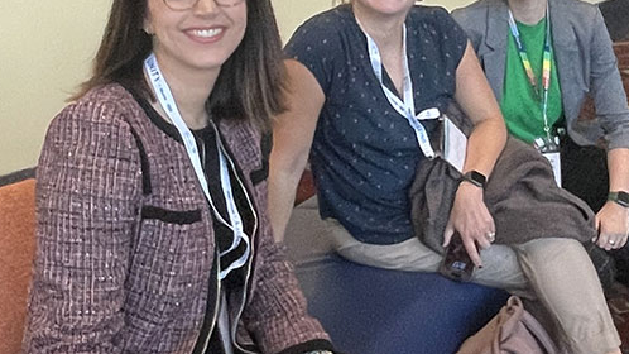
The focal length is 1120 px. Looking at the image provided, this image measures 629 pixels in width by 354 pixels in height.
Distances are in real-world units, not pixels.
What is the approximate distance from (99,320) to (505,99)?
5.08 ft

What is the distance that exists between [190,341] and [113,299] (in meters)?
0.21

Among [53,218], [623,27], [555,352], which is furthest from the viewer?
[623,27]

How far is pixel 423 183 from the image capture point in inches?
103

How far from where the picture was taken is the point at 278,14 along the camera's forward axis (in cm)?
427

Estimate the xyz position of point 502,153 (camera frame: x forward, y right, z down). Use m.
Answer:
(2.73, 0.46, -0.06)

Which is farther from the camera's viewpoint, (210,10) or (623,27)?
(623,27)

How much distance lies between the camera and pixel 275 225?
2591mm

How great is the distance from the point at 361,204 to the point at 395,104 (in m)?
0.25

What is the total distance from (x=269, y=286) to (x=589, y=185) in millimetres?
1121

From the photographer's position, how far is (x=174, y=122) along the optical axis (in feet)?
6.21

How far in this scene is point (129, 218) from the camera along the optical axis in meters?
1.80

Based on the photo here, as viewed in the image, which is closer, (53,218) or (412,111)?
(53,218)

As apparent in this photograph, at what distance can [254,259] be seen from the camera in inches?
80.7

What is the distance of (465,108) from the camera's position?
9.16 ft

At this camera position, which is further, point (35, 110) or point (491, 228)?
point (35, 110)

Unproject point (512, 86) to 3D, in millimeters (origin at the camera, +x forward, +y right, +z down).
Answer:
(2977, 531, -244)

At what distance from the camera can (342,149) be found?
8.65ft

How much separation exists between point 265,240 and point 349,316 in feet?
1.26

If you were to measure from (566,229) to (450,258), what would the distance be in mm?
281

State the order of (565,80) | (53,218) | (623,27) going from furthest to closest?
1. (623,27)
2. (565,80)
3. (53,218)

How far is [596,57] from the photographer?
2.98m

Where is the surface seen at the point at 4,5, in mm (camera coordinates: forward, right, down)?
(3309, -874, -486)
